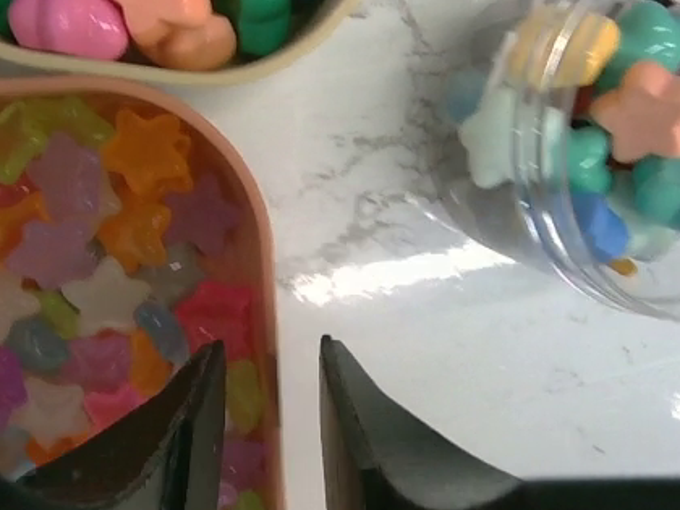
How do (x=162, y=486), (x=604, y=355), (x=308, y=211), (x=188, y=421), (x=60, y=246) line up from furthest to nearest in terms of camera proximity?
1. (x=604, y=355)
2. (x=308, y=211)
3. (x=60, y=246)
4. (x=188, y=421)
5. (x=162, y=486)

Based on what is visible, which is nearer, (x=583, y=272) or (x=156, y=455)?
(x=156, y=455)

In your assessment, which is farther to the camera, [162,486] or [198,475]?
[198,475]

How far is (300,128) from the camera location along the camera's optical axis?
0.577ft

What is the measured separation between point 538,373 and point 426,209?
0.225 feet

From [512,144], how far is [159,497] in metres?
0.118

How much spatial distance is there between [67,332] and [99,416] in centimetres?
2.4

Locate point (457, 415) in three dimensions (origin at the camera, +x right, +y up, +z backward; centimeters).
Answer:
(3.8, -5.2, -20.9)

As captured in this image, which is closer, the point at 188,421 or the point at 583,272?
the point at 188,421

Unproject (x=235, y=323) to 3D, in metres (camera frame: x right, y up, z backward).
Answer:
(-0.027, -0.018, -0.164)

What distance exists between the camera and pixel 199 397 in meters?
0.104

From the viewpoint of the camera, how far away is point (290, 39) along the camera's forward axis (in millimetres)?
152

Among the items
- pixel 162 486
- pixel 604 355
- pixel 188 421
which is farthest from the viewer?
pixel 604 355

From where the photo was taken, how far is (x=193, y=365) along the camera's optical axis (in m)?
0.123

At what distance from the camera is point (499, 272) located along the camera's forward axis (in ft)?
0.658

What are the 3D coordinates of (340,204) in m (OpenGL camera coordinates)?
(0.000, 0.014, -0.184)

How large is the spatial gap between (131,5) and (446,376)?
14.1cm

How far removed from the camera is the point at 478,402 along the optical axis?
0.688ft

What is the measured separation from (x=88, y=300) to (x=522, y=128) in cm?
11.4

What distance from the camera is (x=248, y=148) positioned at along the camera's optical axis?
0.570 feet

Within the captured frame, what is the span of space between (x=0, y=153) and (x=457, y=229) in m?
0.126

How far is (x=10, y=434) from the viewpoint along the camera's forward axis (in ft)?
0.520

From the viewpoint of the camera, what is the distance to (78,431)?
16.2 cm
